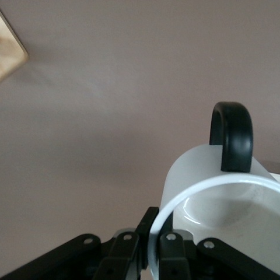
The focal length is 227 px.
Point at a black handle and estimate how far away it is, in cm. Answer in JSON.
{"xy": [233, 136], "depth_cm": 11.9}
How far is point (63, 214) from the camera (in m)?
0.506
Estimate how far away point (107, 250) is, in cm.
11.2
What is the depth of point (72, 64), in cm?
45.8
